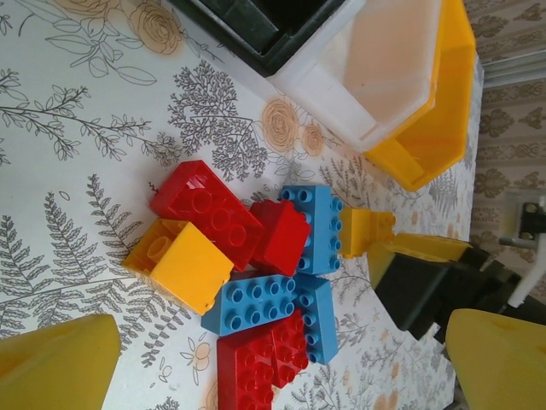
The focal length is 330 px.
Tallying items from right to left across the image, does the blue brick at (313, 200) get tallied before the yellow lego at (175, 258)? -> yes
If the yellow lego at (175, 258) were pushed to the right in the image, would it end up nearer the photo's centre? -> yes
If someone denied that the blue brick at (313, 200) is farther from the camera than the yellow lego at (175, 258), would they be right or wrong? -> wrong
